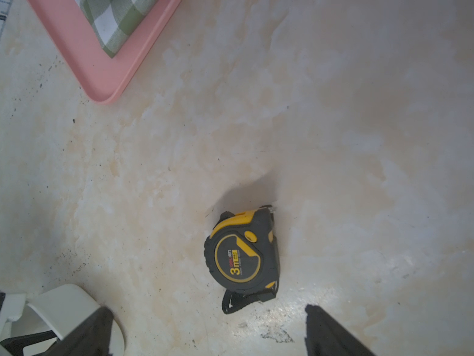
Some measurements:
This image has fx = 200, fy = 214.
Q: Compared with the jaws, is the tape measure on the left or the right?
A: Right
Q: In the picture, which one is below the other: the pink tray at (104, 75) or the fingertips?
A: The fingertips
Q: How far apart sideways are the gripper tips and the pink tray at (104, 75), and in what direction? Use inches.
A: Left by 4.9 inches
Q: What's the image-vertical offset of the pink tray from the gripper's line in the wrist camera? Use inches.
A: Up by 3.8 inches
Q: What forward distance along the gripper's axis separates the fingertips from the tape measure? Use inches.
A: 2.5 inches
